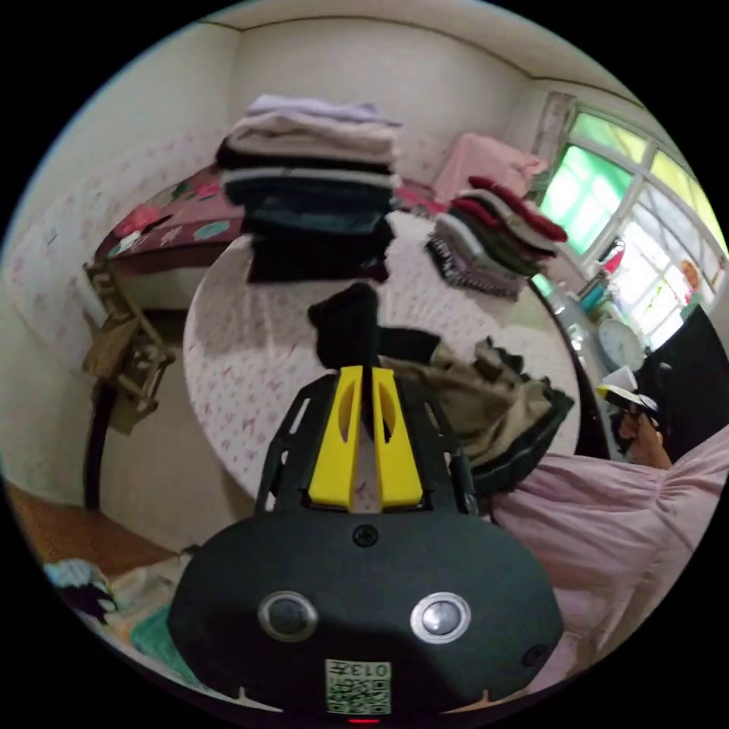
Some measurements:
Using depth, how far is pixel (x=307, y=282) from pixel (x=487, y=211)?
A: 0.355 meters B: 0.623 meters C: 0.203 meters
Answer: B
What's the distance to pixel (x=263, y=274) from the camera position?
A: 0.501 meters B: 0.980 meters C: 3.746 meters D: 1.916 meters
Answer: A
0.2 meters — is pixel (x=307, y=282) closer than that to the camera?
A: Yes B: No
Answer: B
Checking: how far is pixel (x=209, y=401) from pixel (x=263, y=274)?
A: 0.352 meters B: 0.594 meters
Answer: A
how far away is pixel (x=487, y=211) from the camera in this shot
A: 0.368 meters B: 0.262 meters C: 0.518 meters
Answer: C
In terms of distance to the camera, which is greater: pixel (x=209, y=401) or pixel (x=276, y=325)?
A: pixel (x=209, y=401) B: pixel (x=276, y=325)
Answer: B
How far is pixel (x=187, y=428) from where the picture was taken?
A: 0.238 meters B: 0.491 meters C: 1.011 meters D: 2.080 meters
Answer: C
